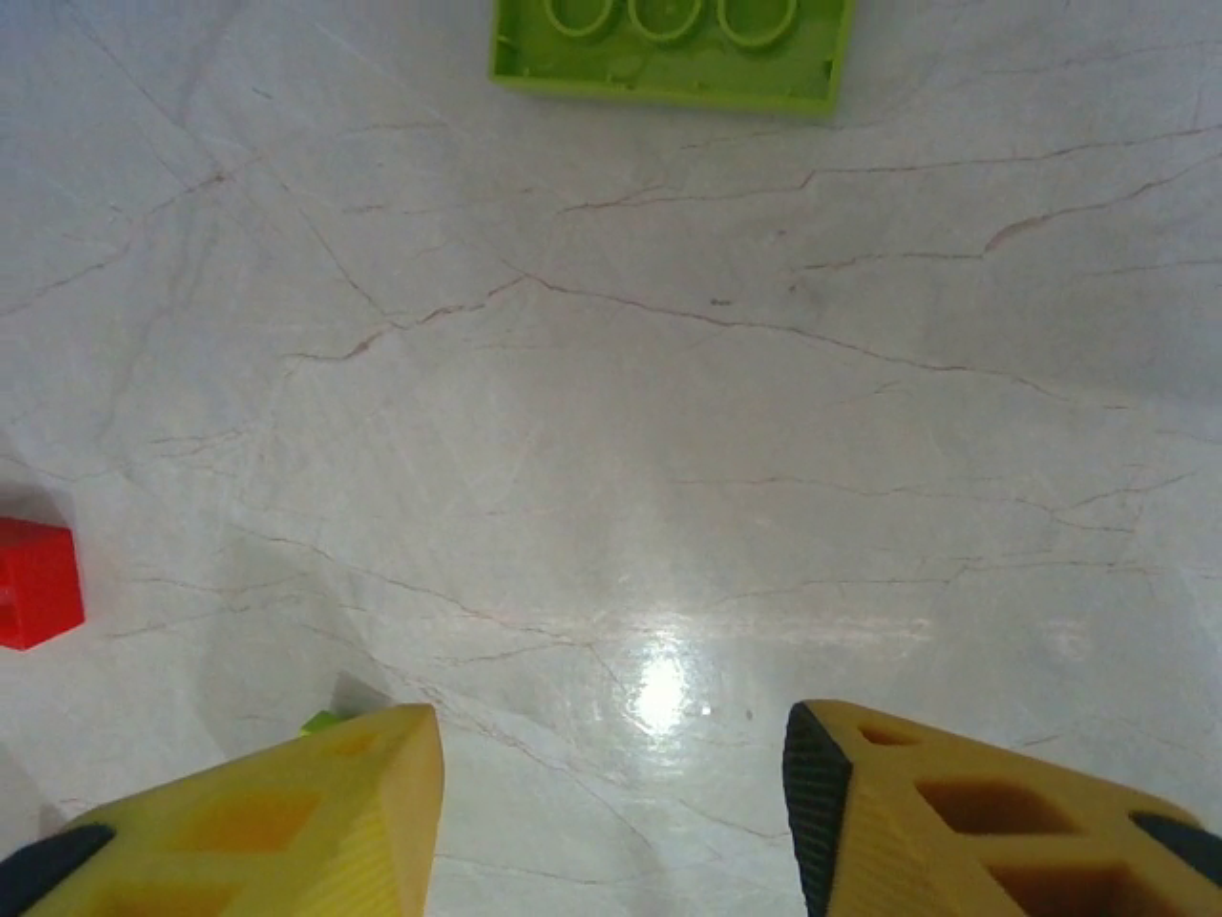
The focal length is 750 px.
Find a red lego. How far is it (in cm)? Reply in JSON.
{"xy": [35, 583], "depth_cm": 21.5}
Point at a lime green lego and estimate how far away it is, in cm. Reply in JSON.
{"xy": [665, 48], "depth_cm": 13.5}
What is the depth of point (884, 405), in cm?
14.6
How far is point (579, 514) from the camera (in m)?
0.172
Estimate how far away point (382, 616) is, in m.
0.196
